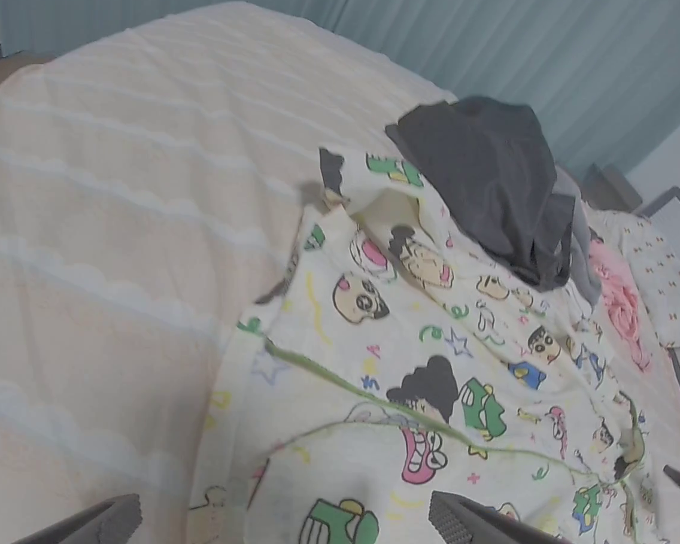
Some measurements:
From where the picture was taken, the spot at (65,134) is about 19.7 centimetres away.
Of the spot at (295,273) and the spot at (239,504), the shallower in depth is the spot at (239,504).
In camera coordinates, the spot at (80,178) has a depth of 17.6 centimetres.
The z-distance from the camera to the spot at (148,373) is 12.2 centimetres.
